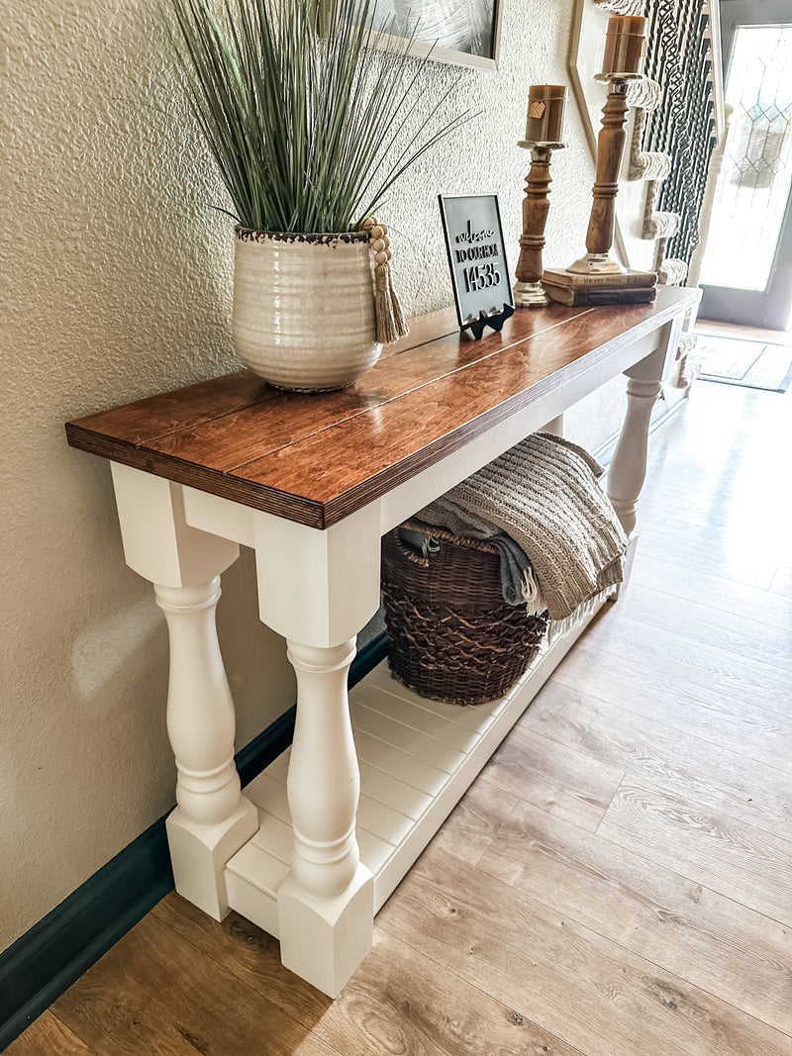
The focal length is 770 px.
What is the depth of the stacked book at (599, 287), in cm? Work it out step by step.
Opposite edges: (542, 287), (656, 289)
Actual span ~ 24.5 cm
Span in pixels = sqrt((656 - 542)**2 + (289 - 287)**2) = 114 px
Depth = focal length * actual span / span in pixels = 770 * 24.5 / 114 = 165.5 cm
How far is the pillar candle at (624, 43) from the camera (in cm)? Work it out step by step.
Opposite edges: (627, 15), (619, 76)
Actual span ~ 12.2 cm
Span in pixels = sqrt((627 - 619)**2 + (76 - 15)**2) = 62 px
Depth = focal length * actual span / span in pixels = 770 * 12.2 / 62 = 151.5 cm
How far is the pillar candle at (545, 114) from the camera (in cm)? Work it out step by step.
Opposite edges: (548, 85), (543, 142)
Actual span ~ 10.8 cm
Span in pixels = sqrt((548 - 543)**2 + (142 - 85)**2) = 57 px
Depth = focal length * actual span / span in pixels = 770 * 10.8 / 57 = 145.9 cm
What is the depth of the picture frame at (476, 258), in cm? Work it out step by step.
Opposite edges: (457, 196), (480, 338)
Actual span ~ 25.2 cm
Span in pixels = sqrt((480 - 457)**2 + (338 - 196)**2) = 144 px
Depth = focal length * actual span / span in pixels = 770 * 25.2 / 144 = 134.8 cm
